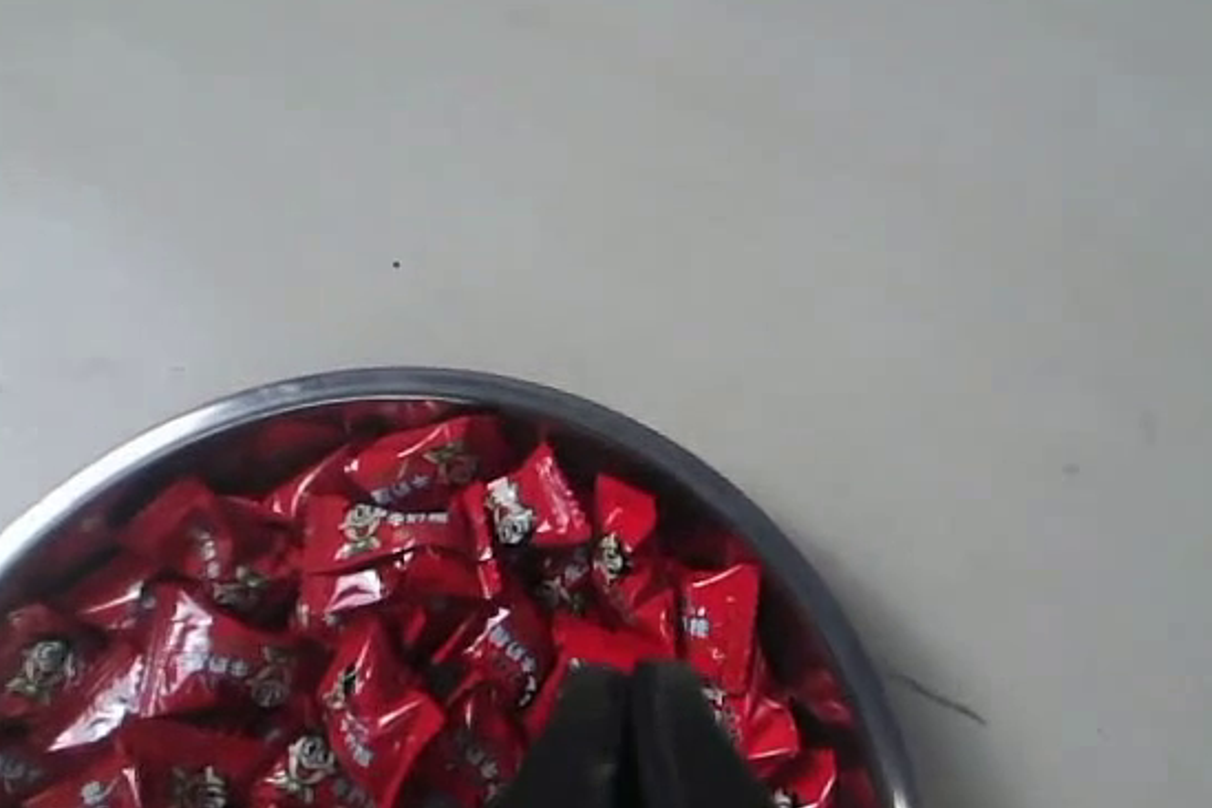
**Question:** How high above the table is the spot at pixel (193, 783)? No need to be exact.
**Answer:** 1 inch

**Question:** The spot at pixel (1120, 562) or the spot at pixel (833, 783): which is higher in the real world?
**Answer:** The spot at pixel (833, 783)

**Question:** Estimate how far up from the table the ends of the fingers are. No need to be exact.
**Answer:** 6 inches

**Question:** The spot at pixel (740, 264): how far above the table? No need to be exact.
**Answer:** 0 inches

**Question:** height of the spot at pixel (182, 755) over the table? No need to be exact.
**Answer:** 1 inch

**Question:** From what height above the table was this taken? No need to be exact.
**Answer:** 11 inches

